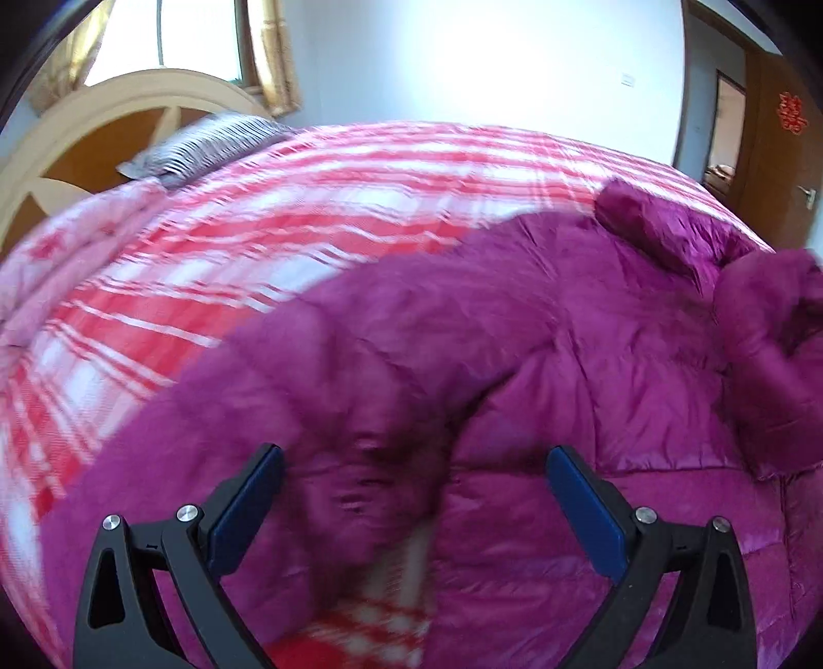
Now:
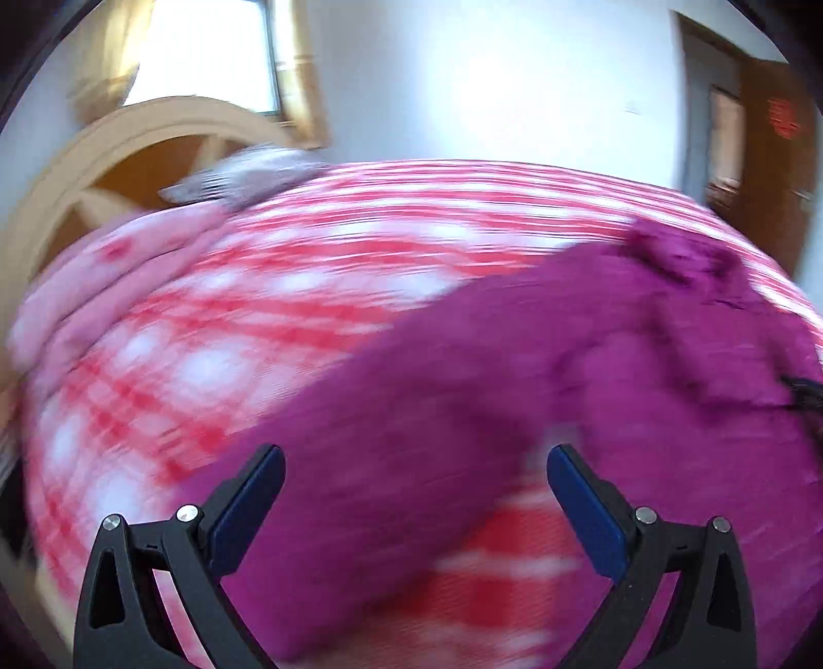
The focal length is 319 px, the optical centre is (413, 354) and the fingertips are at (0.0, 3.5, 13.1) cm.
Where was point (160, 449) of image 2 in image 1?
[44, 473]
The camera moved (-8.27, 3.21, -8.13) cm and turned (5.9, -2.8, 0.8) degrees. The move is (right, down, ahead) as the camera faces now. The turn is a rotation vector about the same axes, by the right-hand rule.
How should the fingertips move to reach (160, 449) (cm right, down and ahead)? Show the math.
Same point in image 1: (44, 473)
Lens distortion: too large to triangulate
Depth ≈ 18.0 cm
Right of the camera ≈ -19.6 cm
Down from the camera ≈ 7.3 cm
Offset = (right, down, depth) − fingertips = (-19.6, 7.3, 18.0) − (0.0, 3.5, 13.1) = (-19.6, 3.8, 4.9) cm
Between the fingers? no
